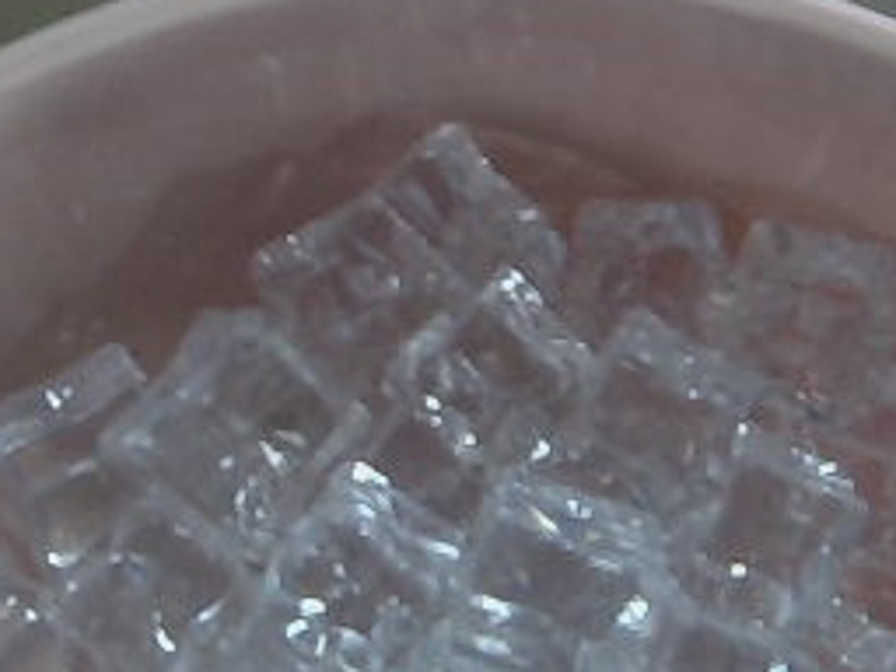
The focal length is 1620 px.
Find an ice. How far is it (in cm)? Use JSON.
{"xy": [33, 439], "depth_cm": 21.4}
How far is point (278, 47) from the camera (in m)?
0.16
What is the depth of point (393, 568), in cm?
20.3
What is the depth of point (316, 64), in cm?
16.5
